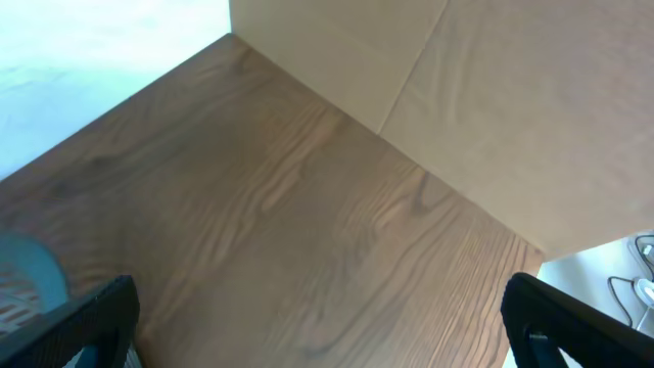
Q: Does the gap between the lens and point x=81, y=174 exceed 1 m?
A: no
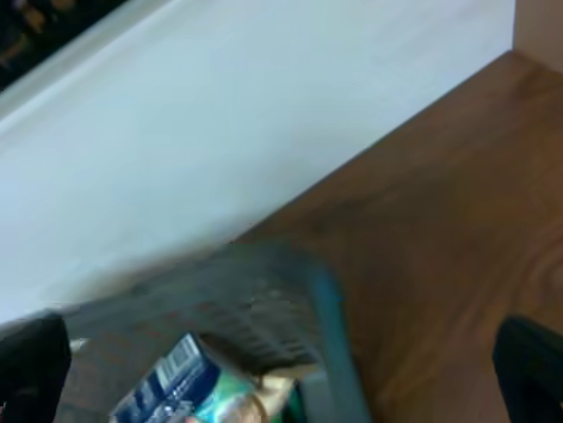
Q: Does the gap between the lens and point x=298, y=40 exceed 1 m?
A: no
